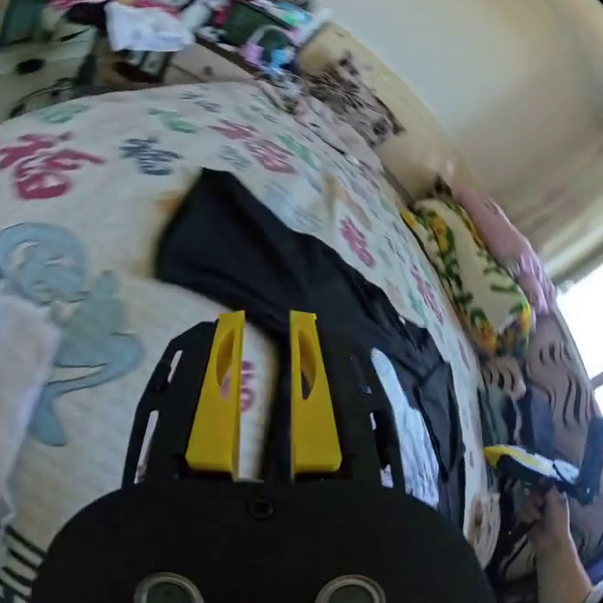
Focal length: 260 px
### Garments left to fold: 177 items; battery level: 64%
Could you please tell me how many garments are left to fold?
There are 177 items left to fold.

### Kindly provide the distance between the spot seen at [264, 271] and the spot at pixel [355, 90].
About 1.87 metres

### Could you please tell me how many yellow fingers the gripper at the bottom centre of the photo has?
It has two yellow fingers.

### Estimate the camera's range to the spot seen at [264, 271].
About 0.32 metres

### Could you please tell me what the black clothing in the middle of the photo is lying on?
The black clothing is lying on the bed with the patterned cover.

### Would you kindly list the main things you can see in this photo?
Bed, patterned bedding, black clothing, pillows, grippers, a person's hand

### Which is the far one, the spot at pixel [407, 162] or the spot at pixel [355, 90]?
The spot at pixel [407, 162]

